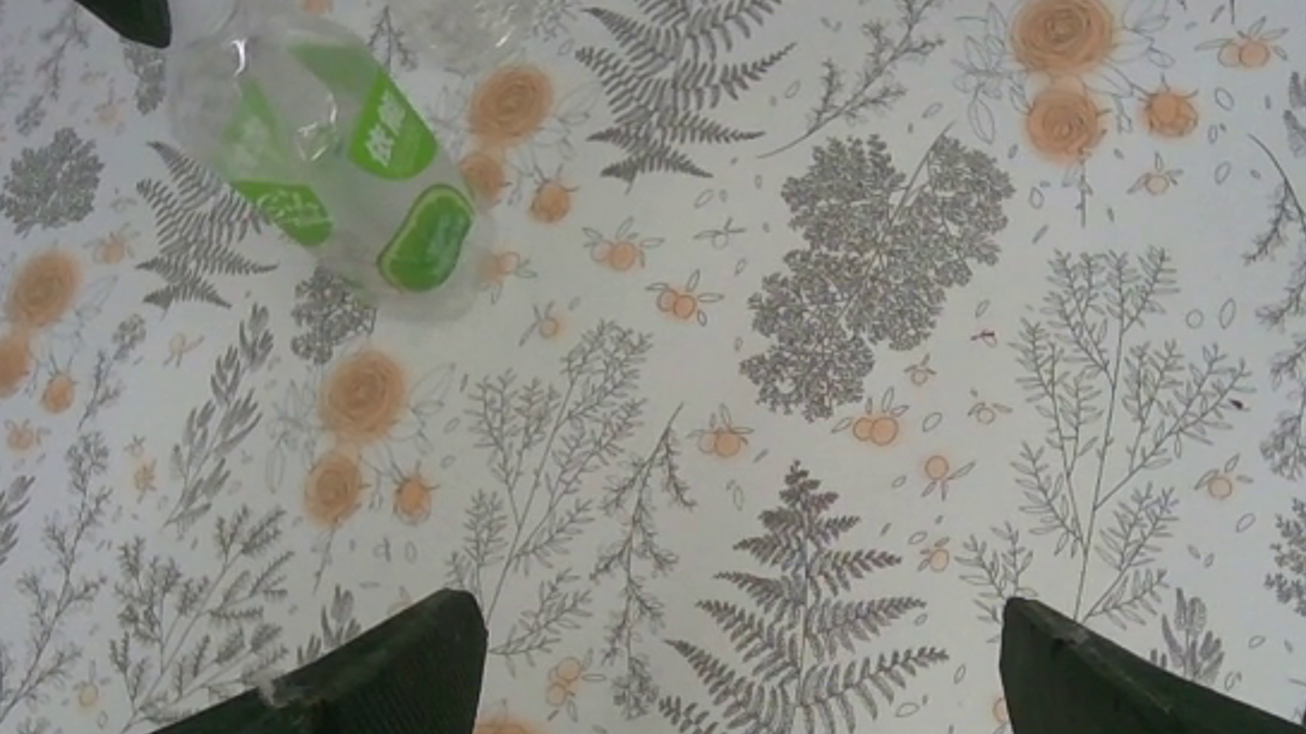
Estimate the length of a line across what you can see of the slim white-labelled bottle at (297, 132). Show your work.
Physical size ~ 6.7 cm
Endpoints: (245, 194), (368, 48)
Apparent size = sqrt((368 - 245)**2 + (194 - 48)**2) = 191 px
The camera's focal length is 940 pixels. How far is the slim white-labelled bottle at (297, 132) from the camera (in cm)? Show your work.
Distance = focal length * physical size / apparent size = 940 * 6.7 / 191 = 33.0 cm
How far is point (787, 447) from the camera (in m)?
0.36
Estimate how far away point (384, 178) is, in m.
0.34
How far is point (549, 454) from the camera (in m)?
0.38
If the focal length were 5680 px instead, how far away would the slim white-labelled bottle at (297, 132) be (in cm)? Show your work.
Distance = focal length * physical size / apparent size = 5680 * 6.7 / 191 = 199.2 cm
